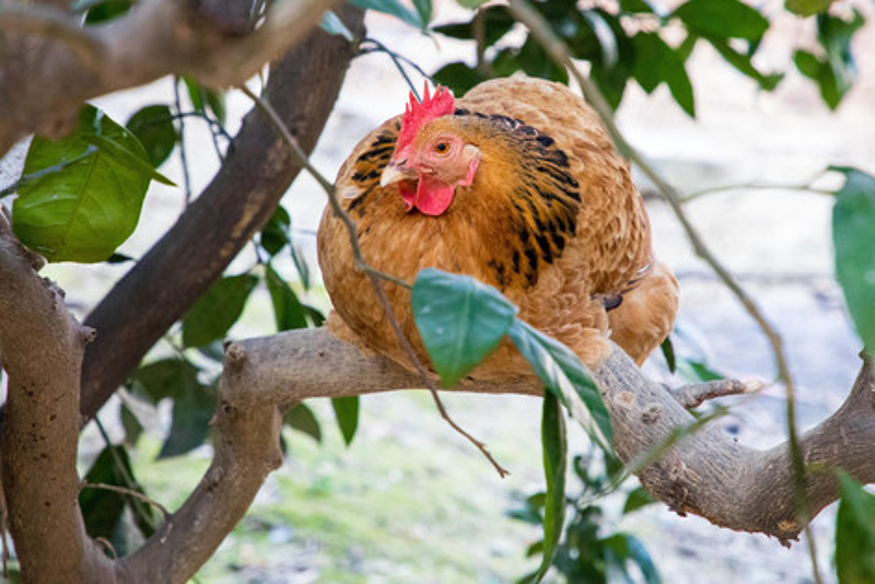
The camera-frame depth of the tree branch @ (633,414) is 4.6 ft.
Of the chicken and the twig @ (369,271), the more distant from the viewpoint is the chicken.
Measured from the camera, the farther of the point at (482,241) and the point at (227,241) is the point at (227,241).
